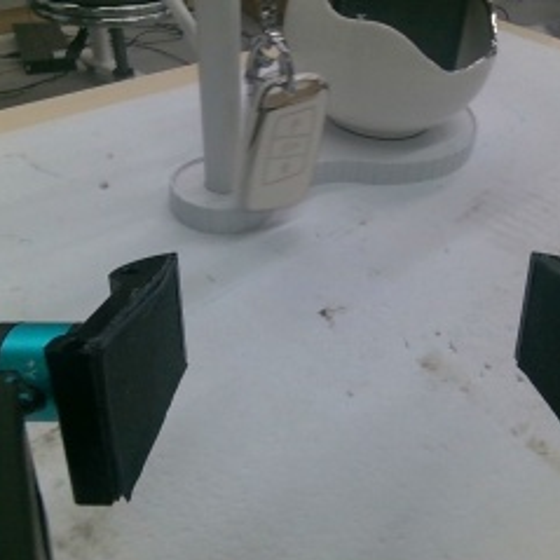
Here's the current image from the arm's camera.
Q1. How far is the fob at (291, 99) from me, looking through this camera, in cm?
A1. About 22.8 centimeters from the camera.

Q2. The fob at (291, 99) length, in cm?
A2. Roughly 6.4 centimeters.

